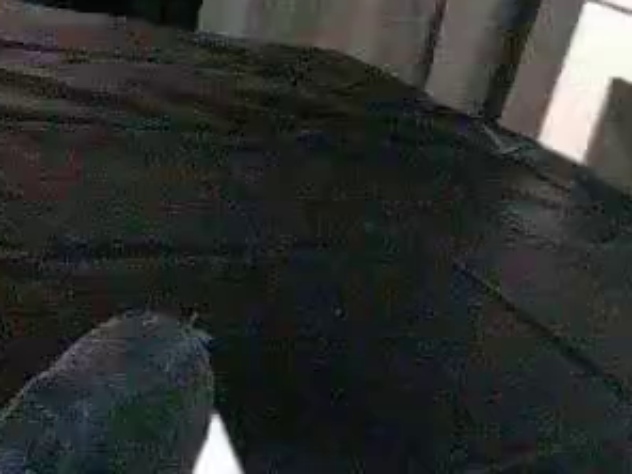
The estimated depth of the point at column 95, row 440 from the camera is 7.4 centimeters.
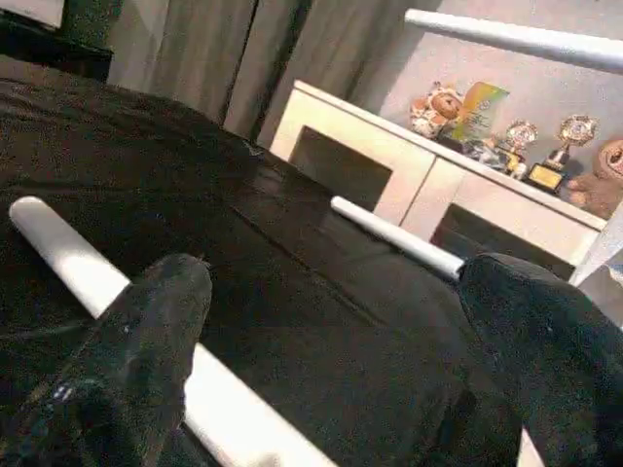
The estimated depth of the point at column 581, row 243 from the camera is 51.2 centimeters.
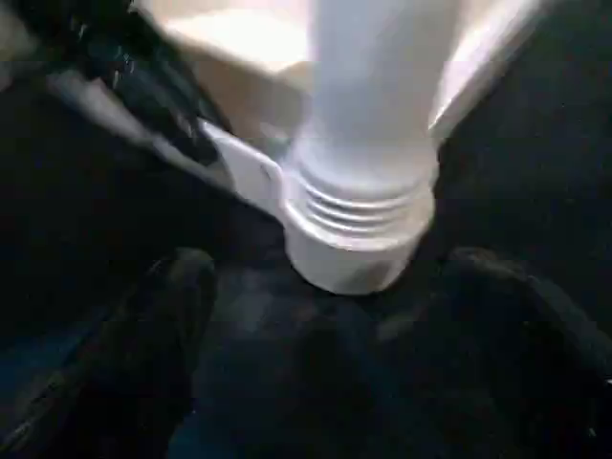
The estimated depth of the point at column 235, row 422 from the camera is 16.1 centimeters.
